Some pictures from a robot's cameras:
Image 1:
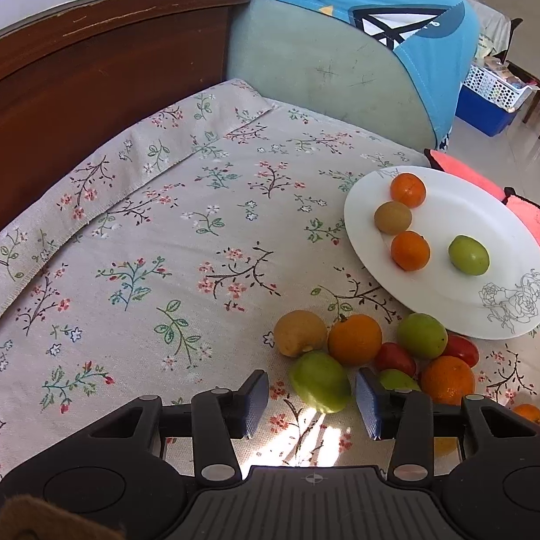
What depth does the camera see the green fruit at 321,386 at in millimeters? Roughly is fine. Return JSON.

{"estimate_mm": 163}

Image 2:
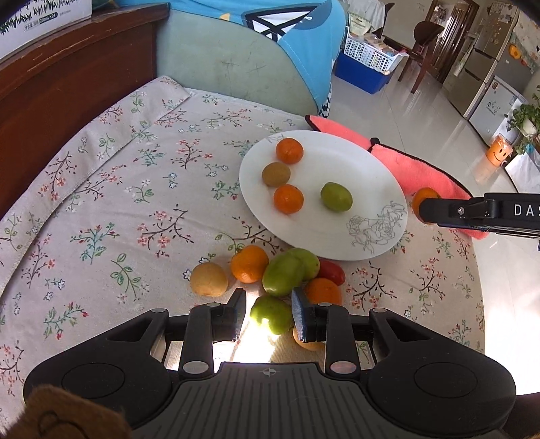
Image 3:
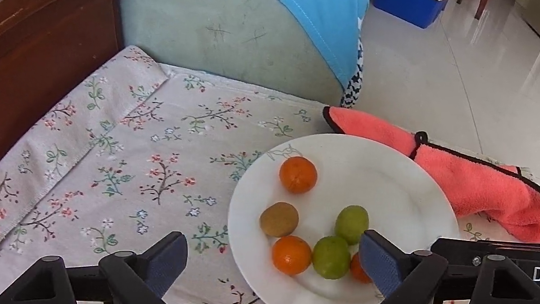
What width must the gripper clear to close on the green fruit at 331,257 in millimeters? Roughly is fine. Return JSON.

{"estimate_mm": 30}

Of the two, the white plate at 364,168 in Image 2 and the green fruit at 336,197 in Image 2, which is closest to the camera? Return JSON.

{"estimate": "green fruit"}

